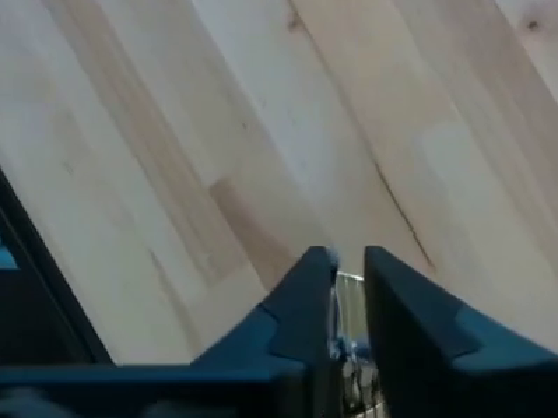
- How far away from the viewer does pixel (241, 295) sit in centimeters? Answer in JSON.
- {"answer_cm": 25.2}
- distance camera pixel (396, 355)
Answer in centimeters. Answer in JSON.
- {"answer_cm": 8.3}
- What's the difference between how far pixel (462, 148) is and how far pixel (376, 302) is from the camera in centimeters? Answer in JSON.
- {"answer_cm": 13.5}
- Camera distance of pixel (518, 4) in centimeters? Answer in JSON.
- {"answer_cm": 21.7}
